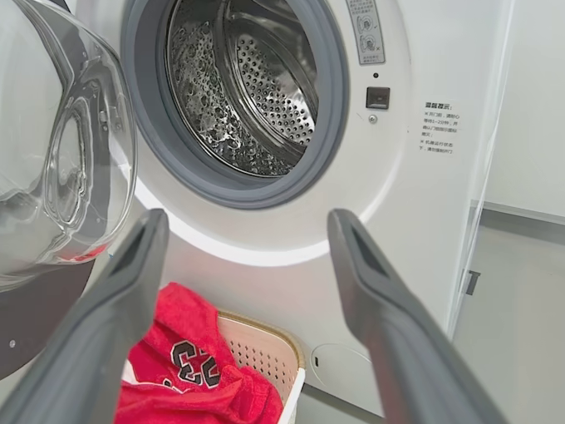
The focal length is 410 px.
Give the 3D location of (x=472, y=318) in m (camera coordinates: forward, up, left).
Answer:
(0.819, -0.202, -0.358)

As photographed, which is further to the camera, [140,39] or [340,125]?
[140,39]

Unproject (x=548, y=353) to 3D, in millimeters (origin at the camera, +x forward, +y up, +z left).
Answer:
(747, -244, -455)

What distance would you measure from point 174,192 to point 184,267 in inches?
4.83

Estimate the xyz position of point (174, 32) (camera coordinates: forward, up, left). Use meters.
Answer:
(0.596, 0.268, 0.160)

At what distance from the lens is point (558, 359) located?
0.734m

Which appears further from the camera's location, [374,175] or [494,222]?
[494,222]

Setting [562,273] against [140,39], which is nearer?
[140,39]

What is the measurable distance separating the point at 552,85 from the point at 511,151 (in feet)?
0.501

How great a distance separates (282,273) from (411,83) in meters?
0.281

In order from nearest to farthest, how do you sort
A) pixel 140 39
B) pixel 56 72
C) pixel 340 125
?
pixel 56 72 < pixel 340 125 < pixel 140 39

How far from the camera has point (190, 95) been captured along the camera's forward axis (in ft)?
2.030

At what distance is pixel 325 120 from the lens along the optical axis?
45.0 centimetres

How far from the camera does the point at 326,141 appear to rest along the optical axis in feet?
1.509

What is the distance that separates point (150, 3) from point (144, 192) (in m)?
0.271

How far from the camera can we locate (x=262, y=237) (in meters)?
0.569

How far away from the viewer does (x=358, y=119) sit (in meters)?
0.439

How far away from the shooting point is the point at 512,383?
0.691 meters

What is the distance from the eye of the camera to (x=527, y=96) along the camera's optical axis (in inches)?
34.97

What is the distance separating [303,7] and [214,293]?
1.368ft

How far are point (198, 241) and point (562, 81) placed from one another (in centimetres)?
77.0

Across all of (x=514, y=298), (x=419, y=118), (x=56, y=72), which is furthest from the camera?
(x=514, y=298)

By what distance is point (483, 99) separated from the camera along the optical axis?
0.368 metres
